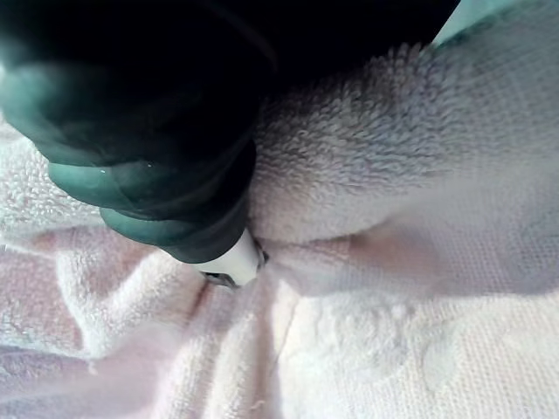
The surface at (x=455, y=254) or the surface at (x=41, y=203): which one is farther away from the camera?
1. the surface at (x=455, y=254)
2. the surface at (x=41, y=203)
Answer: 1
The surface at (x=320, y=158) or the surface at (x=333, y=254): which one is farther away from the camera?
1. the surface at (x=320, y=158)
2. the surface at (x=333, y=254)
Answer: 2
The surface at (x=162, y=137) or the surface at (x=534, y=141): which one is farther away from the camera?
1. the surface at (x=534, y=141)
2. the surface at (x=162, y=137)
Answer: 1
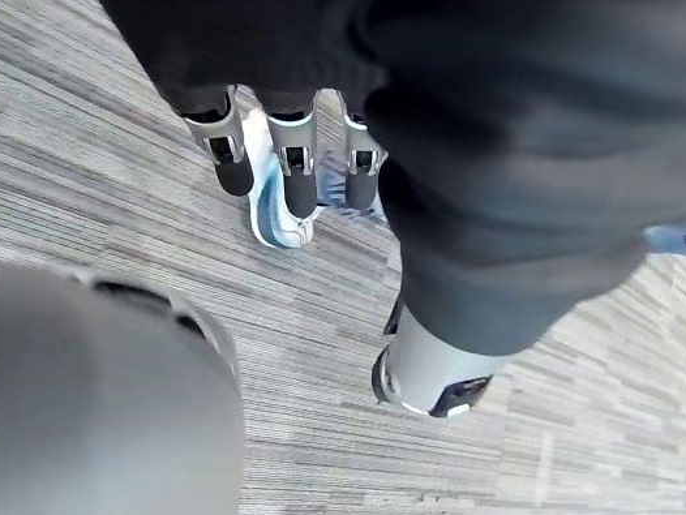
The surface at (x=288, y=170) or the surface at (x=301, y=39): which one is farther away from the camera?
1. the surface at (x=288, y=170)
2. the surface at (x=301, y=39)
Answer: 1
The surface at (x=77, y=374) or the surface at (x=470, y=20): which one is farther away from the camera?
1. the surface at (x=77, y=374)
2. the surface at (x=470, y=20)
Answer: 1
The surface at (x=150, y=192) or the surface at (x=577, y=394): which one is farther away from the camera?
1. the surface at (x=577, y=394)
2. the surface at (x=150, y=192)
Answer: 1
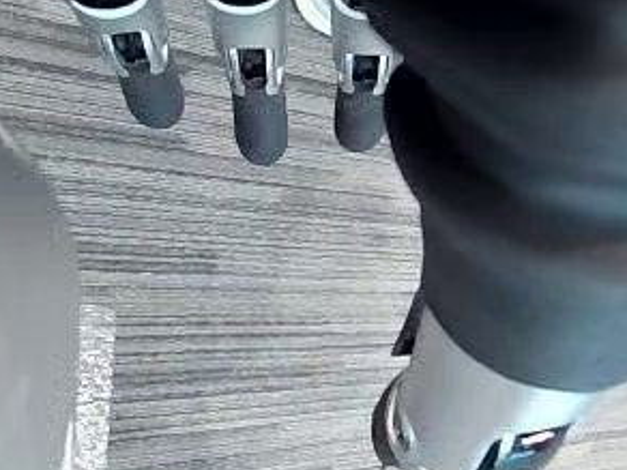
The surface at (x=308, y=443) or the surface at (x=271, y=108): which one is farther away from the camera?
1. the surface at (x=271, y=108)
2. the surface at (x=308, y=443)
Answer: 2
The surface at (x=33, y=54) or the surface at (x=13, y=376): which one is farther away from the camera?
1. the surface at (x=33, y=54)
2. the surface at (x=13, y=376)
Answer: 1
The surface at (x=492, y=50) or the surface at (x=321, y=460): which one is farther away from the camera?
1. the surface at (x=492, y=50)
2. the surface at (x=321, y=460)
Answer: 2
